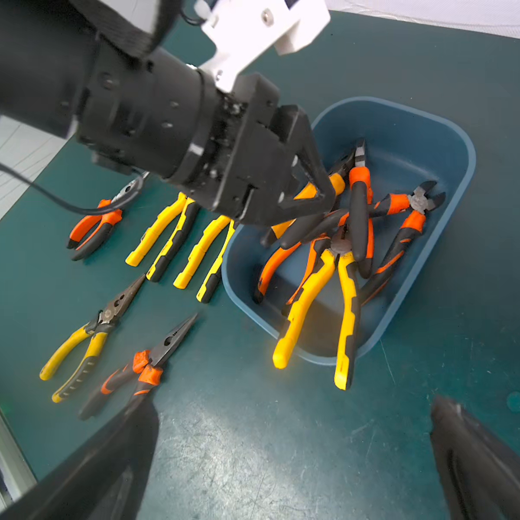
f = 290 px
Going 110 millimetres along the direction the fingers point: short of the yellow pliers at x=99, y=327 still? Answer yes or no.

yes

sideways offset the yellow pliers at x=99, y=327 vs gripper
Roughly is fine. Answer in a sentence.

The left/right gap between the gripper fingers and the yellow pliers at x=99, y=327 measures 23 centimetres left.

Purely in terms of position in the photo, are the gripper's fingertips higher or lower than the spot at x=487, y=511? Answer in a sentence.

The gripper's fingertips are higher in the photo.

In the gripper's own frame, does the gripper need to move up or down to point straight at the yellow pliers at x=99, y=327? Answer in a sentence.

In the gripper frame, pointing straight at the yellow pliers at x=99, y=327 requires the gripper to move down.

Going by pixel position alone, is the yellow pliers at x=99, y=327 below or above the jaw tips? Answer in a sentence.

The yellow pliers at x=99, y=327 appears above the jaw tips in the picture.

